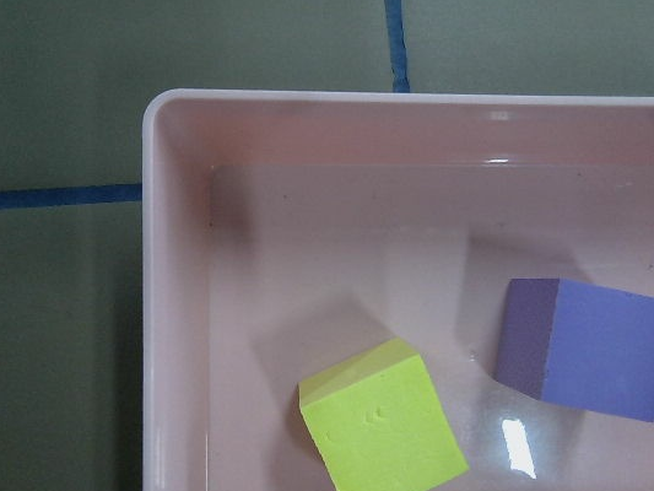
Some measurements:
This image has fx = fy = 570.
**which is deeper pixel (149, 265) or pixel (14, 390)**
pixel (14, 390)

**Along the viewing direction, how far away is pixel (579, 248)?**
about 34 cm

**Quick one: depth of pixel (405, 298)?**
about 34 cm

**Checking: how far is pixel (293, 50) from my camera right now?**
about 34 cm

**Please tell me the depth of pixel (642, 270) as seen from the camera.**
about 35 cm

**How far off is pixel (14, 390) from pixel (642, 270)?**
about 38 cm

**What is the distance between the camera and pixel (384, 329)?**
about 33 cm

